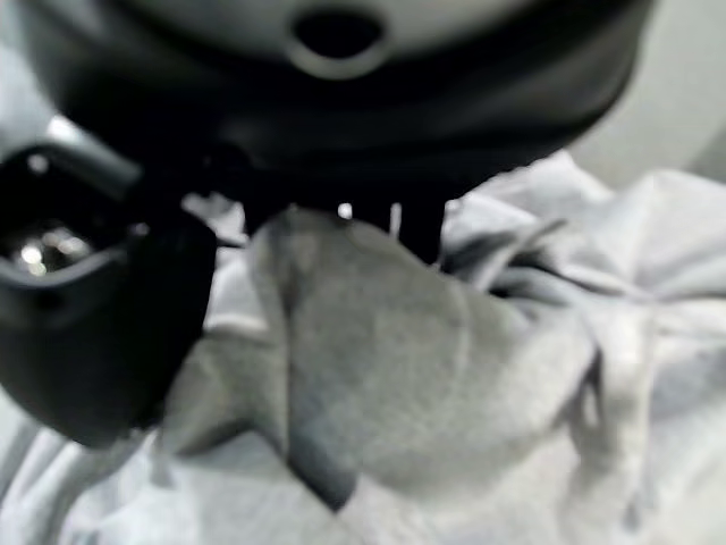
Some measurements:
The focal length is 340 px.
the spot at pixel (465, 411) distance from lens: 8 centimetres
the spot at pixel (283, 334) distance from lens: 8 centimetres
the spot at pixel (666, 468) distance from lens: 10 centimetres
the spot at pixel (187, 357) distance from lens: 8 centimetres
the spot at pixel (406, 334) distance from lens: 8 centimetres
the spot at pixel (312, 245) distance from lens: 8 centimetres
